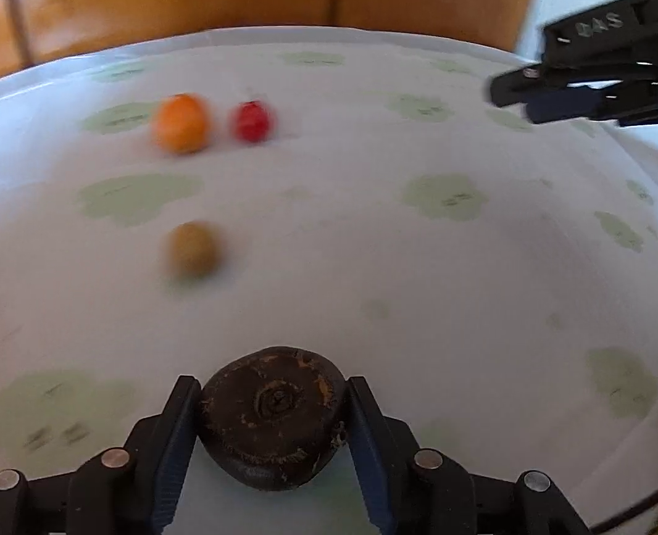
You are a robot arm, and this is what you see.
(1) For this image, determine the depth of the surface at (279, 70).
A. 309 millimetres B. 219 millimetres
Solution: A
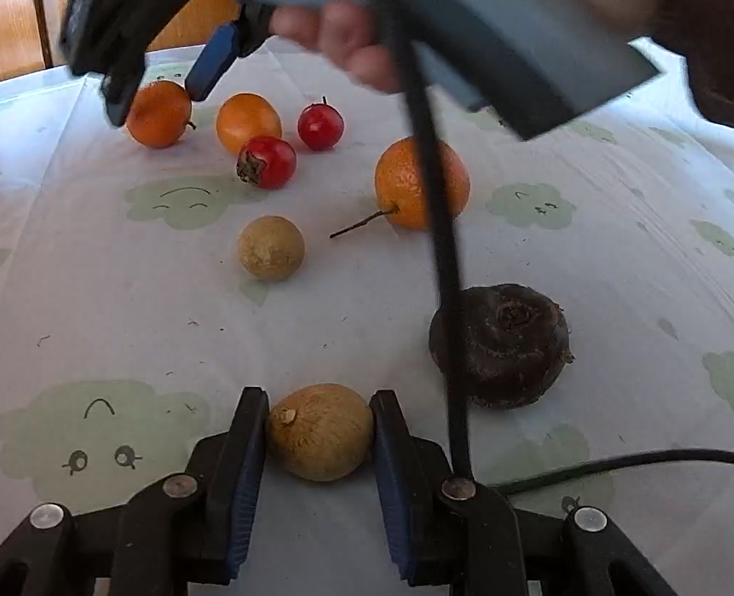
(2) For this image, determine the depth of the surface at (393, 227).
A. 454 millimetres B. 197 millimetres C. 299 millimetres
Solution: B
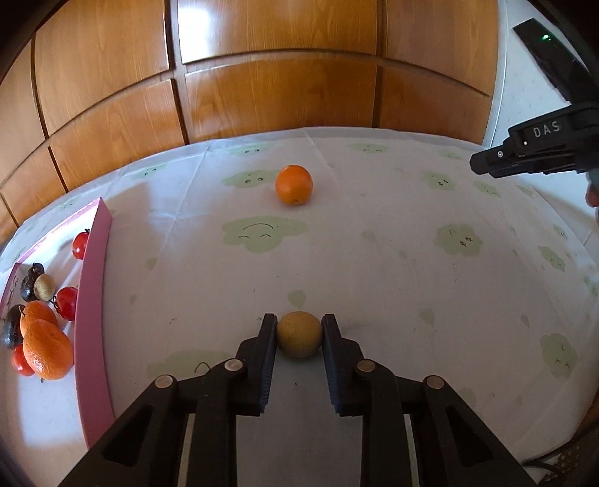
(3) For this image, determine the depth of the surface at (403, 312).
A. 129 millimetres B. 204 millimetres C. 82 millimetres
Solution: A
